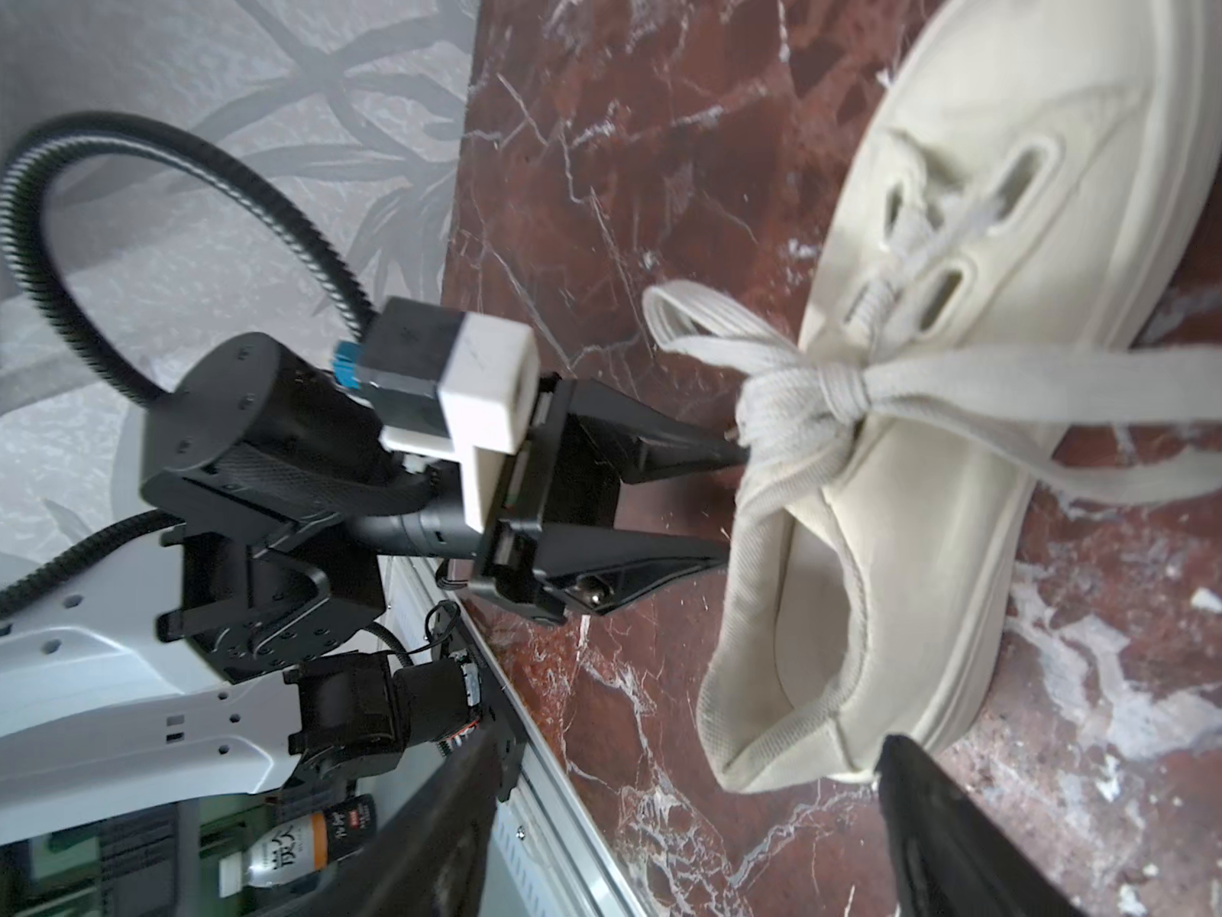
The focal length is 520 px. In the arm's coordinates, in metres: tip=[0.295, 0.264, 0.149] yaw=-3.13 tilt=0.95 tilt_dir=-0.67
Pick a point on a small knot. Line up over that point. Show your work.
Small knot: pixel (839, 380)
Going straight down, the gripper lands at: (852, 675)
Gap right in the image ≈ 0.002 m
Gap up in the image ≈ 0.073 m
Image right, in the arm's axes = (cos(yaw), sin(yaw)) = (cos(-3.13), sin(-3.13)) = (-1.000, -0.012)
Image up, in the arm's axes = (-sin(yaw), cos(yaw)) = (0.012, -1.000)
Move = gap right * image right + gap up * image up = 0.002 * (-1.000, -0.012) + 0.073 * (0.012, -1.000) = (-0.001, -0.073) m
Goal = tip + move = (0.295, 0.264) + (-0.001, -0.073) = (0.294, 0.191) m
Length of the move = sqrt((-0.001)^2 + (-0.073)^2) = 0.073 m
Lined up before the move (within 0.02 m)? 0.073 >= 0.02, so no
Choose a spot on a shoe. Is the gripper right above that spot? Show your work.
Shoe: pixel (1032, 173)
Going straight down, the gripper lands at: (852, 675)
Gap right in the image ≈ 0.040 m
Gap up in the image ≈ 0.122 m
Image right, in the arm's axes = (cos(yaw), sin(yaw)) = (cos(-3.13), sin(-3.13)) = (-1.000, -0.012)
Image up, in the arm's axes = (-sin(yaw), cos(yaw)) = (0.012, -1.000)
Move = gap right * image right + gap up * image up = 0.040 * (-1.000, -0.012) + 0.122 * (0.012, -1.000) = (-0.039, -0.122) m
Goal = tip + move = (0.295, 0.264) + (-0.039, -0.122) = (0.256, 0.142) m
Length of the move = sqrt((-0.039)^2 + (-0.122)^2) = 0.128 m
Lined up (within 0.02 m)? 0.128 >= 0.02, so no
